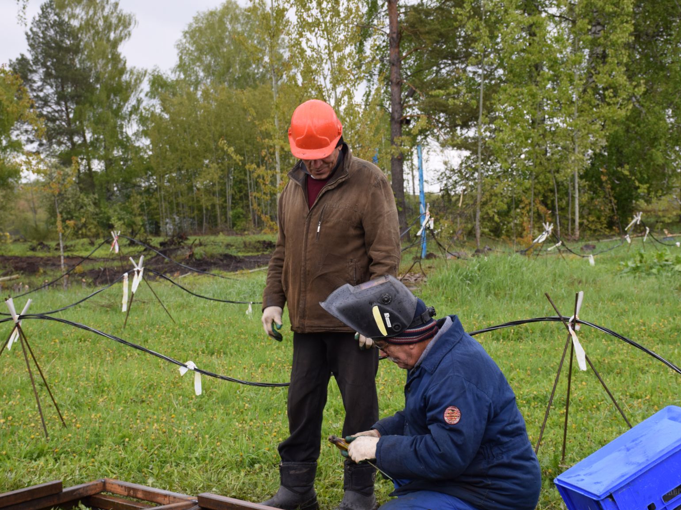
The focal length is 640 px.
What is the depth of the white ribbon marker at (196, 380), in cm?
504.3
